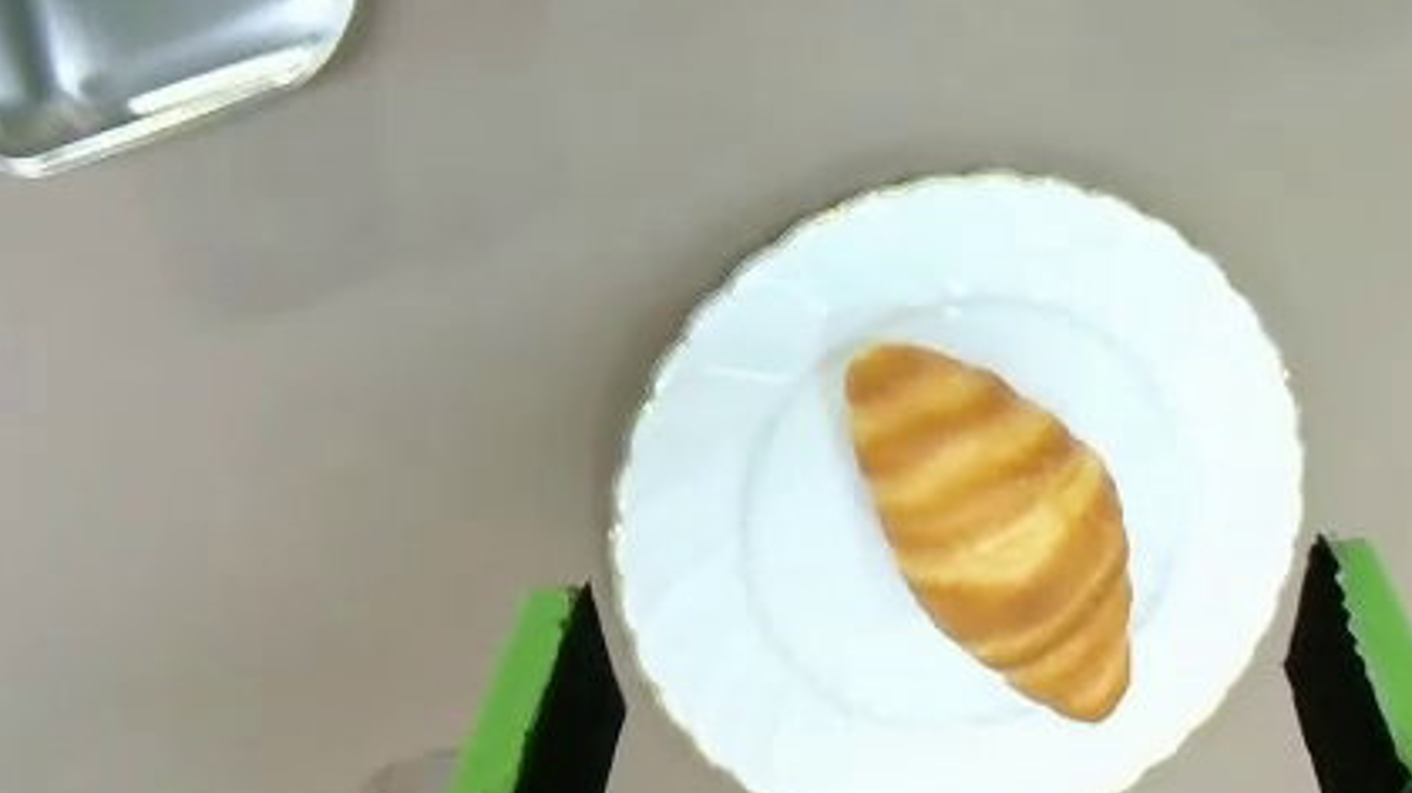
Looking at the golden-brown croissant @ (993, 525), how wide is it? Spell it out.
seven centimetres
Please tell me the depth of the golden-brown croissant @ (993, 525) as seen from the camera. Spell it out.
thirty-four centimetres
